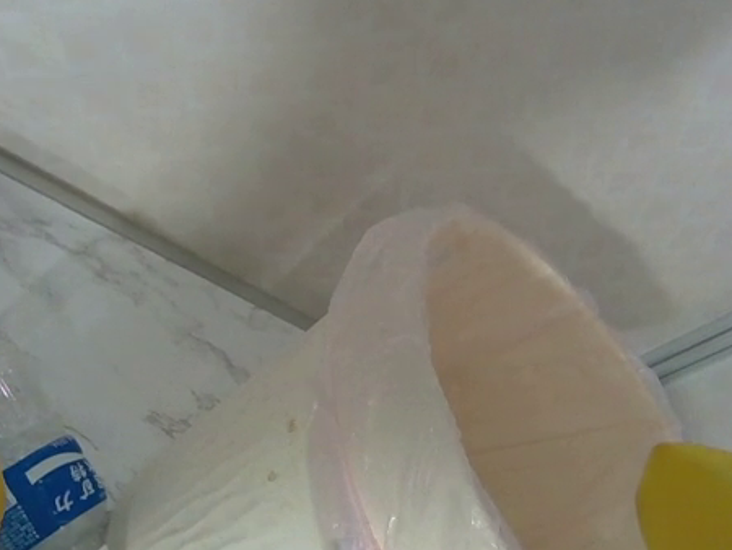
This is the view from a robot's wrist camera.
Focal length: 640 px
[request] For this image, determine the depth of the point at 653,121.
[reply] around 57.0 cm
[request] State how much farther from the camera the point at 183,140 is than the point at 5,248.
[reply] around 7.1 cm
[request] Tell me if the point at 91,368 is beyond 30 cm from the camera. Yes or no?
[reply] yes
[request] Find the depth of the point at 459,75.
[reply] around 51.9 cm
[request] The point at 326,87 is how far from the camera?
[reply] around 51.6 cm
